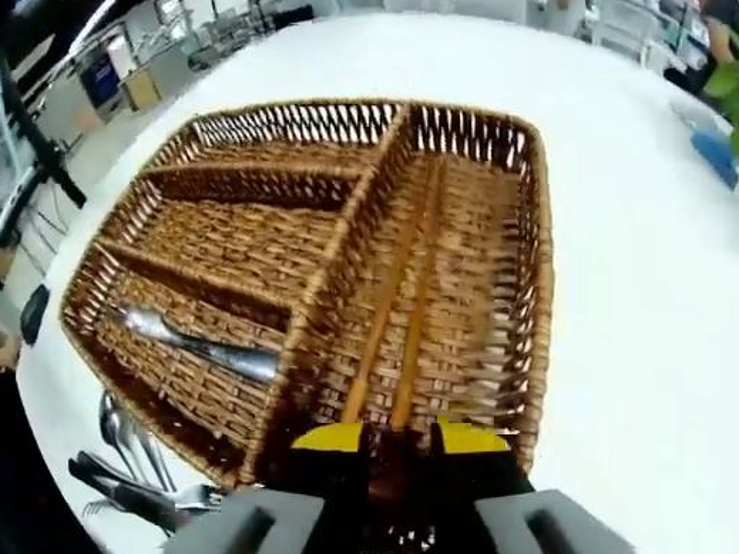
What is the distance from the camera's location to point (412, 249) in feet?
0.585

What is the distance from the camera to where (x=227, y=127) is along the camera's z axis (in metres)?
0.262

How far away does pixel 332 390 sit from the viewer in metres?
0.144

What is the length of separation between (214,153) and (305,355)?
11.06 inches

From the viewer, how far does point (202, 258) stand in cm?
20.6

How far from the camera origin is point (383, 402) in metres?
0.138

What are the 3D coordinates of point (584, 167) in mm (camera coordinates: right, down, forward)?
(196, -105, 213)

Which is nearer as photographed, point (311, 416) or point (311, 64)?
point (311, 416)

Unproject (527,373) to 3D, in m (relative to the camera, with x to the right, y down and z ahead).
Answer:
(0.058, 0.036, 0.096)

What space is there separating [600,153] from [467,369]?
271 millimetres

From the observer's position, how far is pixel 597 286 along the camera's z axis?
6.01 inches

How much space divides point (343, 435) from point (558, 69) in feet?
2.031

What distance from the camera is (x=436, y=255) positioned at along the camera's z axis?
0.175m

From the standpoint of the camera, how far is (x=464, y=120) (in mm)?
187

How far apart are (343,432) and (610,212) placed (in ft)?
0.808

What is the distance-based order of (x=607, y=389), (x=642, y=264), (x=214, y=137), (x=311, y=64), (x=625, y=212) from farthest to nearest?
(x=311, y=64) > (x=214, y=137) > (x=625, y=212) > (x=642, y=264) > (x=607, y=389)

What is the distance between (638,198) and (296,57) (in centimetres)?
62.1

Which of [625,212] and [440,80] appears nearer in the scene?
[625,212]

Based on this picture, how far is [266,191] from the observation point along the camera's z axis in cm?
20.5

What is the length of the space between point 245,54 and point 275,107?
64.2 centimetres

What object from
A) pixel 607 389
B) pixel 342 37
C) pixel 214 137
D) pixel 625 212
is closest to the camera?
pixel 607 389

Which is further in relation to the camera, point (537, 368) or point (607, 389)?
point (607, 389)

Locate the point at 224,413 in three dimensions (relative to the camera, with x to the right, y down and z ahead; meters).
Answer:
(-0.084, 0.076, 0.143)
